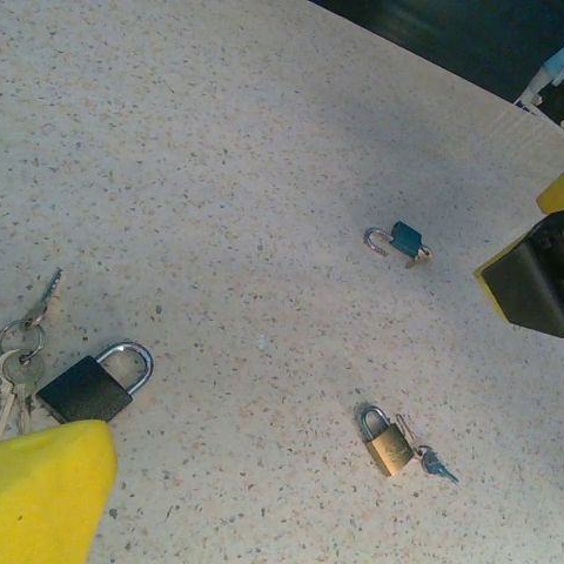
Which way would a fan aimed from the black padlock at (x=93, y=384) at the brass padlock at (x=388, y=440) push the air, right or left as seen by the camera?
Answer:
right
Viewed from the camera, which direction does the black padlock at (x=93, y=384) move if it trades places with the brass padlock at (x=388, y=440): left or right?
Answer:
right
